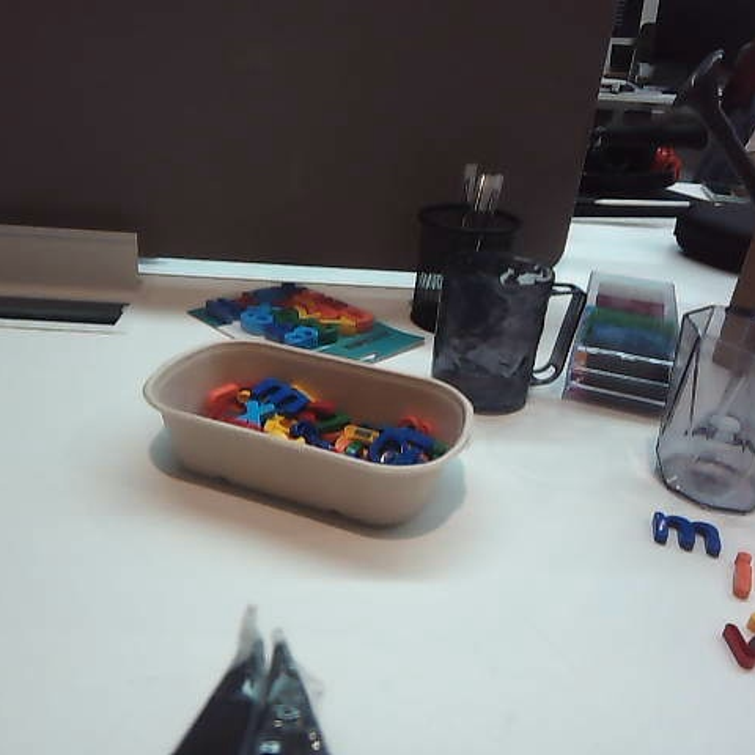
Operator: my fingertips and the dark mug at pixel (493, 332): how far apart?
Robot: 0.414m.
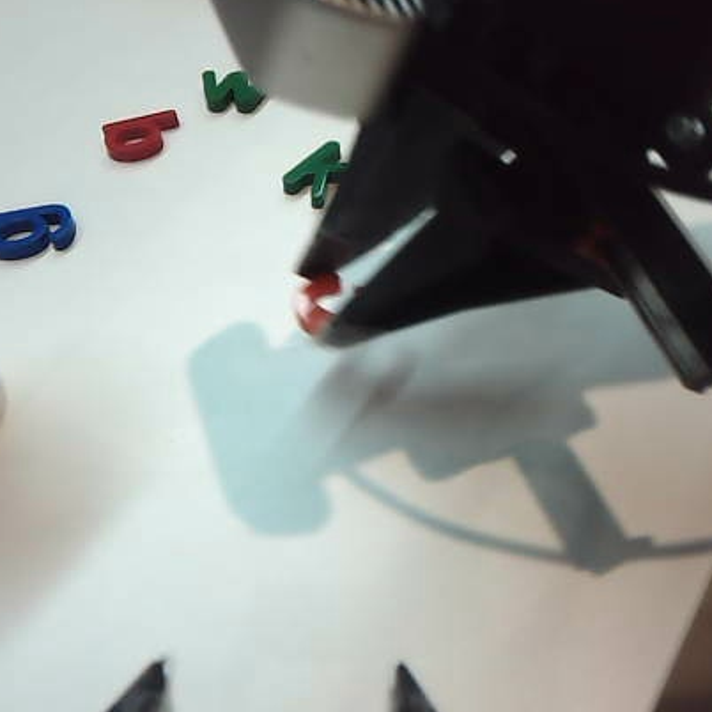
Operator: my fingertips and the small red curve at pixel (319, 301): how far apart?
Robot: 0.160m.
